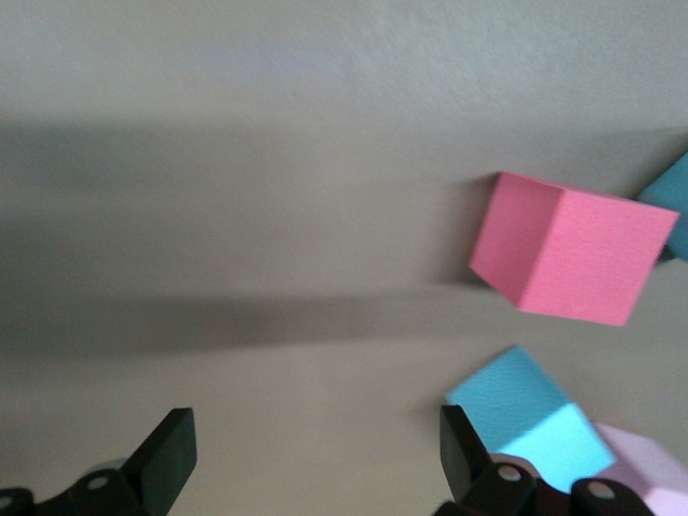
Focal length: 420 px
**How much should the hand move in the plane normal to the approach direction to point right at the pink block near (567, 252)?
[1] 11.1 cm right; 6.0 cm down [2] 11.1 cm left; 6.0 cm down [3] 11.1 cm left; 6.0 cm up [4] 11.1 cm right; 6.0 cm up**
4

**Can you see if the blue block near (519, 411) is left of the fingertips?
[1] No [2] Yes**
1

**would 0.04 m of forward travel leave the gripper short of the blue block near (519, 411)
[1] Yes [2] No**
1

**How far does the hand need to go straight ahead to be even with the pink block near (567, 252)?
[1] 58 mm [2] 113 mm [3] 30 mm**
3

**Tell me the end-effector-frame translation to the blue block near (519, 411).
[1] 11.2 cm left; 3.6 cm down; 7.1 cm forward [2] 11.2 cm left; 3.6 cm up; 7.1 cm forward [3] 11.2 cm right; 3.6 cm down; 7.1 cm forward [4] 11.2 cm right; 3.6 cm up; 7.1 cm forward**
3

